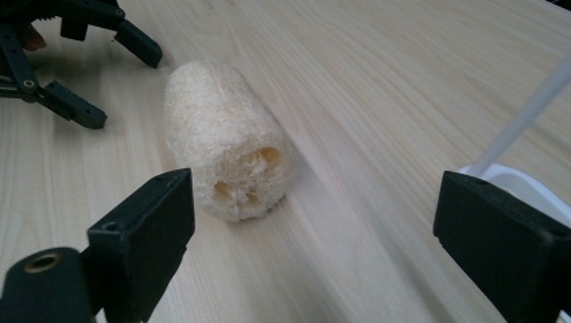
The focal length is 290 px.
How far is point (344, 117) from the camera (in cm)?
23.2
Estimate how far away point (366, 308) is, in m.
0.15
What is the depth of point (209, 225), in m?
0.18
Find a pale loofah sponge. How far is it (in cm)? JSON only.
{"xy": [229, 141], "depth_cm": 14.3}
